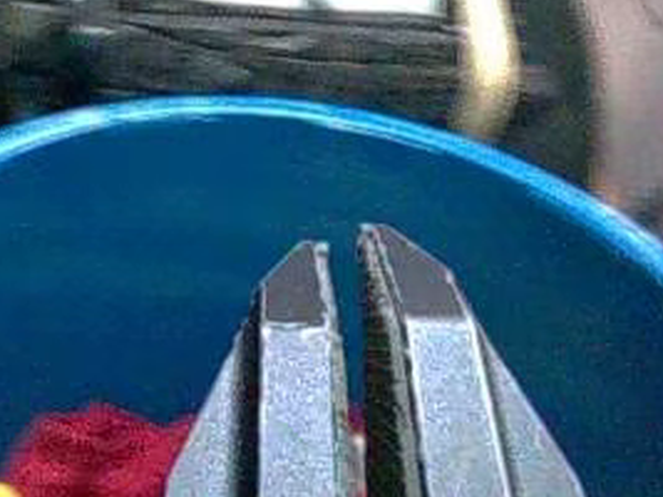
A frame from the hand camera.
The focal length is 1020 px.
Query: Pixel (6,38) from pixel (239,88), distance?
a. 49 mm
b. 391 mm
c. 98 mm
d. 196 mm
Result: c
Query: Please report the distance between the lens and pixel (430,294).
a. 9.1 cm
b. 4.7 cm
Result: a
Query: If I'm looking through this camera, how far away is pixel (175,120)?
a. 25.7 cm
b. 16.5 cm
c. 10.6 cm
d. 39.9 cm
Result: d
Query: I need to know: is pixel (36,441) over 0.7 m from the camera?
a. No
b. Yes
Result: a
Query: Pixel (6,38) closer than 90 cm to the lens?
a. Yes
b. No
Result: a
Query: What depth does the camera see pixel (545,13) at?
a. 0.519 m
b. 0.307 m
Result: a
